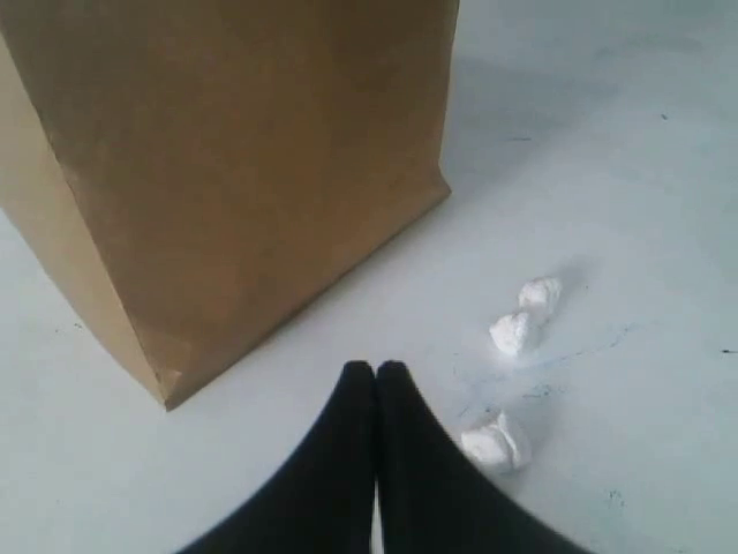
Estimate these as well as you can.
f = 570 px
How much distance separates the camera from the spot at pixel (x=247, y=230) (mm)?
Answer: 229
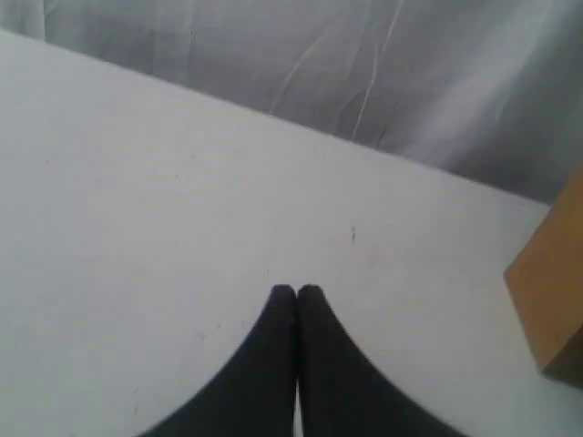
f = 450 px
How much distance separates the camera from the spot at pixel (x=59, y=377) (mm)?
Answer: 272
